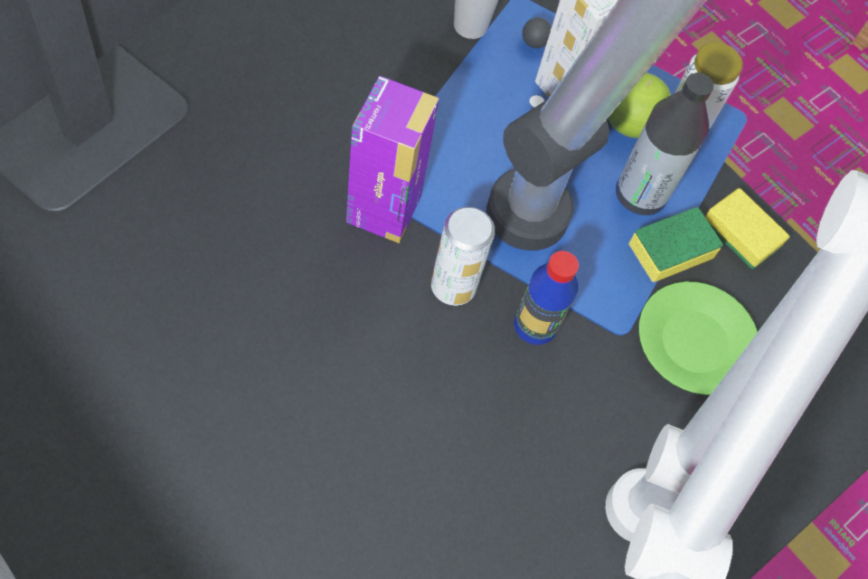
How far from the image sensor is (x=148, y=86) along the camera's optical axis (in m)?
1.233

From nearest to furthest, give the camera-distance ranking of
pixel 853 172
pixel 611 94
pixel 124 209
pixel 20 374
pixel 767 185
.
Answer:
pixel 853 172 < pixel 611 94 < pixel 20 374 < pixel 124 209 < pixel 767 185

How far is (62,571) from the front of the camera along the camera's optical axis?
0.972 m

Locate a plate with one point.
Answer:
[694, 334]

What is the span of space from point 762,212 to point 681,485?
45.6cm

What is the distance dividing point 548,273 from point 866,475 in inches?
51.17

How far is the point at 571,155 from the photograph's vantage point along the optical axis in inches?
41.06

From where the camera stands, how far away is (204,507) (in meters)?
1.015

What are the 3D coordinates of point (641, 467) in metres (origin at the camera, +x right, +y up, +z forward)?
(0.223, -0.191, 1.086)

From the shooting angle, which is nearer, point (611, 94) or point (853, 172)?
point (853, 172)

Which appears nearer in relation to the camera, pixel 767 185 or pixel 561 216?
pixel 561 216

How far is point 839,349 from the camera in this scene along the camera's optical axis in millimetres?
667

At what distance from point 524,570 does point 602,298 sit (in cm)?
33.1

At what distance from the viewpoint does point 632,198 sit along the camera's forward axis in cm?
121.5

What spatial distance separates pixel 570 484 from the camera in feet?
3.506

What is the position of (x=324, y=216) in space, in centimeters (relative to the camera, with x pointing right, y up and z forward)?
(-12.9, 8.6, 118.7)

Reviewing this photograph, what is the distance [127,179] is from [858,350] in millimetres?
880

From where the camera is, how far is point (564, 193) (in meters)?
1.194

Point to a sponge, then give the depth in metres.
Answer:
[746,228], 1.213 metres
